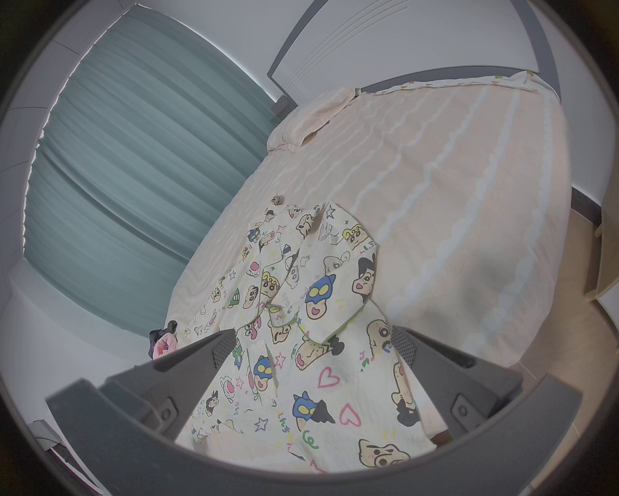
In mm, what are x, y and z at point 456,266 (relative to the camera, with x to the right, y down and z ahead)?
(141, 17, 128)

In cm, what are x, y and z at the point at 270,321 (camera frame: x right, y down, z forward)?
(-6.3, 11.6, 25.0)

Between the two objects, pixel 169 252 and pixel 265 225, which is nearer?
pixel 265 225

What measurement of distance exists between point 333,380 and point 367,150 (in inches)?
15.83

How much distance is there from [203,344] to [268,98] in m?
1.869

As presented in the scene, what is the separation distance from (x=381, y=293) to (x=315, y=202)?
23.9 cm

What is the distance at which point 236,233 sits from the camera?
0.625 metres

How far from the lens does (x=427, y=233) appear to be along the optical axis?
16.3 cm

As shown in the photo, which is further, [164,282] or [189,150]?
[164,282]

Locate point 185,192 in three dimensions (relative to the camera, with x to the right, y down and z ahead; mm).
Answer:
(-1119, -501, 1251)

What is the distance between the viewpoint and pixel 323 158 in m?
0.443

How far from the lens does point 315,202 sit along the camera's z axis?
35.0 cm

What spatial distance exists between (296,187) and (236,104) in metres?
1.427

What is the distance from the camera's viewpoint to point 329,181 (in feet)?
1.169

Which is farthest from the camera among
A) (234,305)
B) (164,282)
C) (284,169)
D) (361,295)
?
(164,282)

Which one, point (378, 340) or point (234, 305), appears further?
point (234, 305)

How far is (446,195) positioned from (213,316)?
548mm

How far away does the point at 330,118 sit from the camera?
2.069 feet

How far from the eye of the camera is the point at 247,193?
35.37 inches

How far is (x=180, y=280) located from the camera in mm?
1236

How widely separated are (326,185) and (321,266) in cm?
20.8

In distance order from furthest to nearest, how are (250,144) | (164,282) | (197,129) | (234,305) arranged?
1. (164,282)
2. (250,144)
3. (197,129)
4. (234,305)

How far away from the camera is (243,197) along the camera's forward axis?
3.001ft
